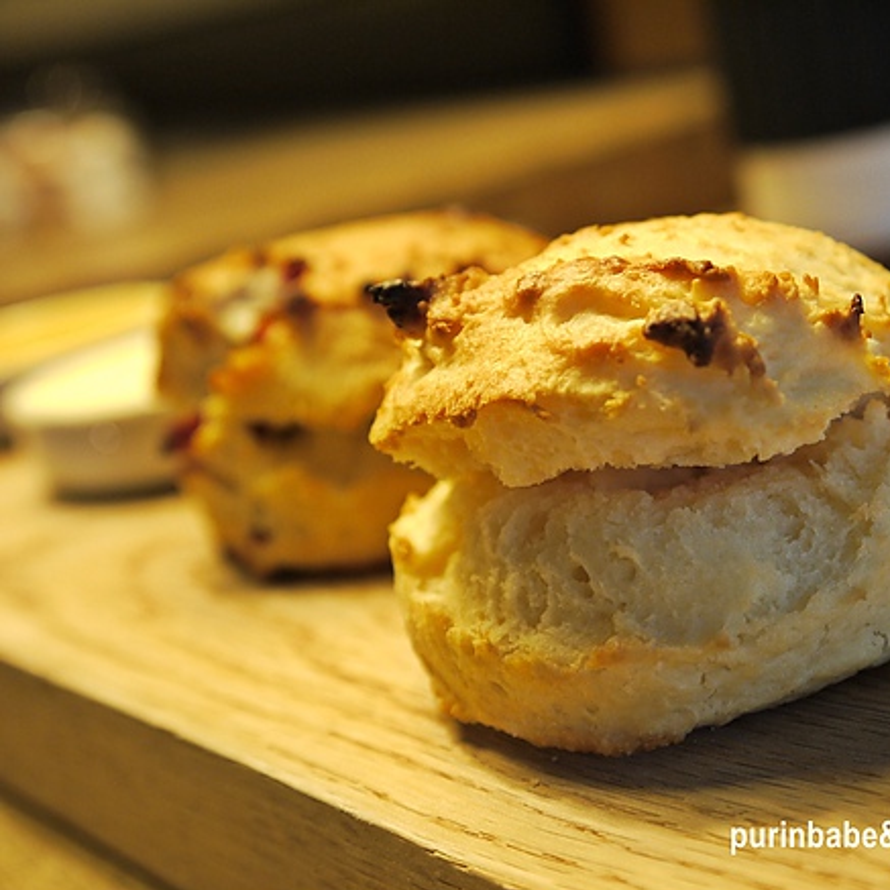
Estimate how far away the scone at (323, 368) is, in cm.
23.9
